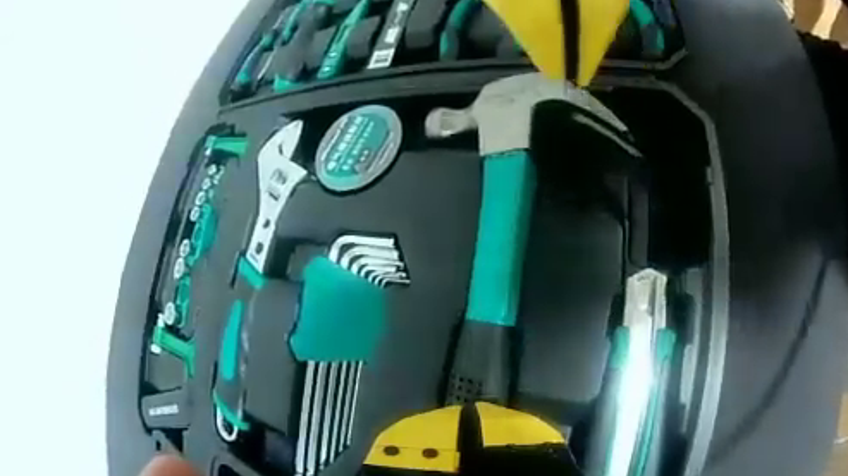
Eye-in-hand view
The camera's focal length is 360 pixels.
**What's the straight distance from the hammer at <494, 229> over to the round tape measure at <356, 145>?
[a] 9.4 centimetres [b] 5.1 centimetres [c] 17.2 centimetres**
[a]

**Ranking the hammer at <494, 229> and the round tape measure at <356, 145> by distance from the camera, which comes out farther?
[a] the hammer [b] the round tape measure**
[b]

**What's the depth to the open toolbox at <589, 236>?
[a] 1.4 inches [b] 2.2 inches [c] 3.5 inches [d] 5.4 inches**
[d]

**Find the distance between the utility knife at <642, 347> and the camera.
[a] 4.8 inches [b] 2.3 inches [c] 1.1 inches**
[a]

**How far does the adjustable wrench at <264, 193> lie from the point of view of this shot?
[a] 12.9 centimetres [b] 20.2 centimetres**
[b]

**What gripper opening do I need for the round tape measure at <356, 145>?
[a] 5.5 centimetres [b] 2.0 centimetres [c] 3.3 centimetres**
[a]

